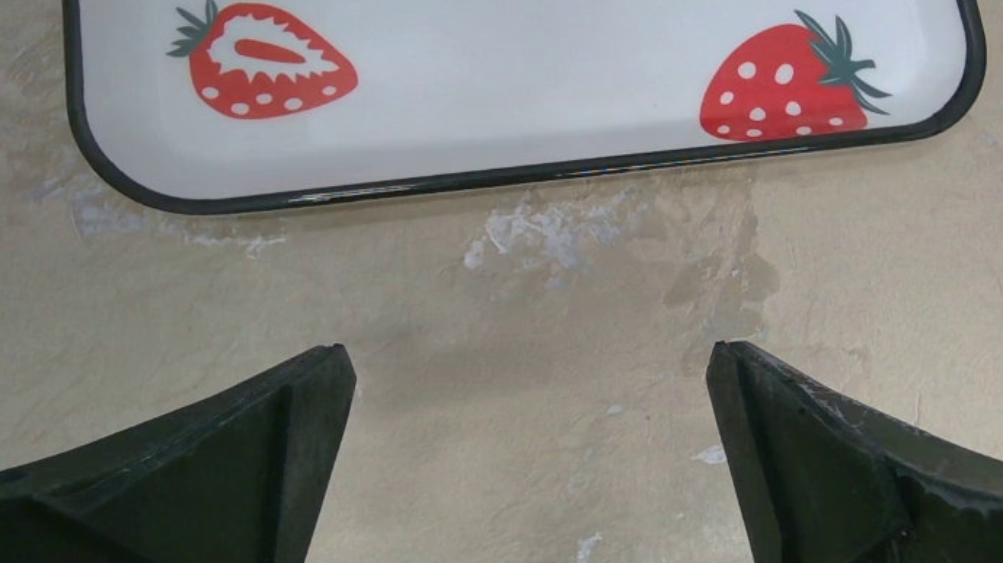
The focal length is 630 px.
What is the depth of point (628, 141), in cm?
24.9
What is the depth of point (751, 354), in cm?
13.3
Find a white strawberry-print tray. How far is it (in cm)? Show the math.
Pixel: (339, 50)
Endpoints: (69, 55), (983, 55)
Apparent span = 983 - 69 = 914 px
Actual span ≈ 35.2 cm
Depth = focal length * actual span / apparent span = 630 * 35.2 / 914 = 24.3 cm
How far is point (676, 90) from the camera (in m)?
0.256
